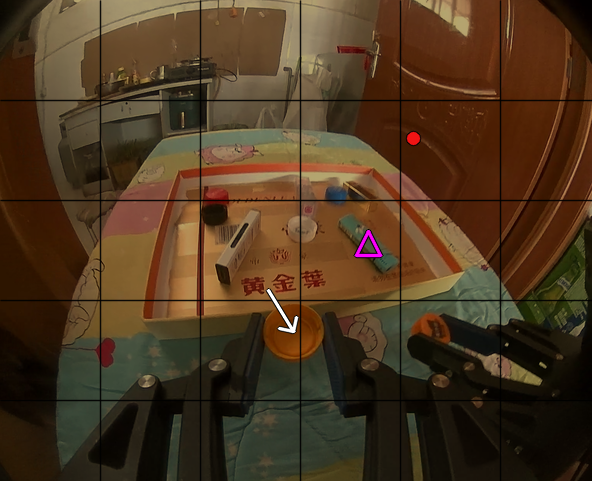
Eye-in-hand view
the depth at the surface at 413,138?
Approx. 704 mm
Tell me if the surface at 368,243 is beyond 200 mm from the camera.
Yes
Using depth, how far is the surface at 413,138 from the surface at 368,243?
Approx. 672 mm
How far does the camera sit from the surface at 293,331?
Approx. 115 mm
